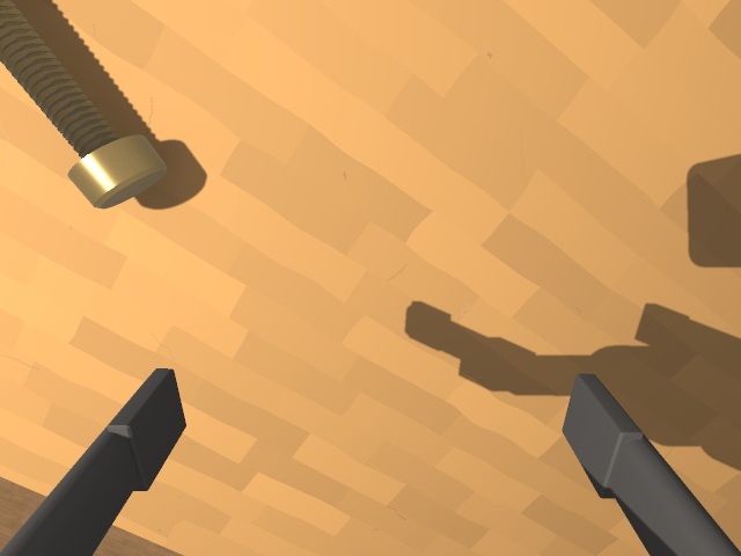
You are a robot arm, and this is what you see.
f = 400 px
Prompt: sideways move needed to align with the bolt at (76,118)? Use millimeters. Answer in a sentence.
Response: To be in line with the bolt at (76,118), the fingertips should slide 132 mm to the left.

Prompt: Which way should the end effector shift to line up with the surface at (220,401), left or right? Answer in a sentence.
Response: The side of the gripper that the surface at (220,401) is on is the left.

Prompt: Relative to the gripper, where exactly is the surface at (169,232): left/right, above/below, ahead/behind? Use millimeters. Answer in a sentence.
Response: To bring the fingertips to the surface at (169,232), the gripper must move 113 mm to the left, 13 mm up and 121 mm forward.

Prompt: Estimate the sideways and vertical offset of the surface at (430,93) from the gripper's line of sight. Use millimeters. Answer in a sentence.
Response: Lining the jaws up with the surface at (430,93) requires a translation of 27 mm to the right and 83 mm up.

Prompt: Distance the end effector must still advance to draw level with the bolt at (76,118)? Use millimeters. Answer in a sentence.
Response: Moving straight along its axis, the tool tip reaches the level of the bolt at (76,118) after 97 mm.

Prompt: Approach-axis distance from fingertips to the surface at (220,401), please. Use millimeters. Answer in a sentence.
Response: The forward offset of the surface at (220,401) from the gripper's fingertips along the gripper's pointing direction is 115 mm.

